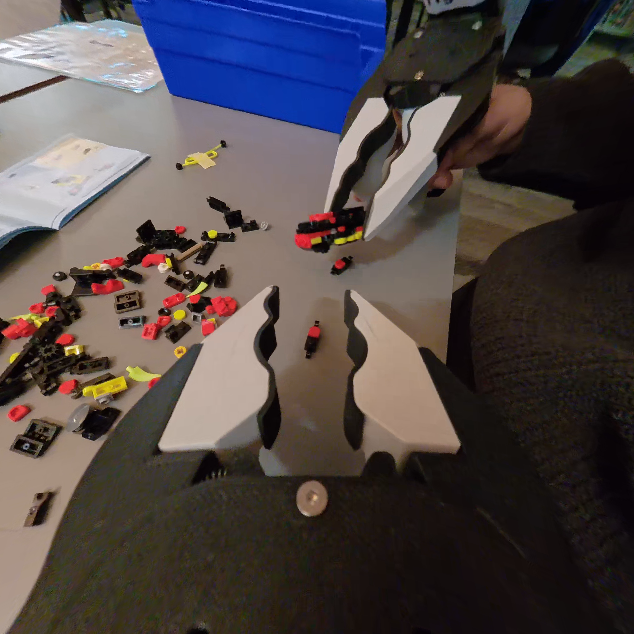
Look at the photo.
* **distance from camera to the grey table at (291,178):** 31 centimetres
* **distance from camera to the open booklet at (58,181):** 26 centimetres
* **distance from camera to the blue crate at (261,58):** 32 centimetres
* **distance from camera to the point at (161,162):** 30 centimetres
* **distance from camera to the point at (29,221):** 23 centimetres
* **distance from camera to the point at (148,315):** 20 centimetres
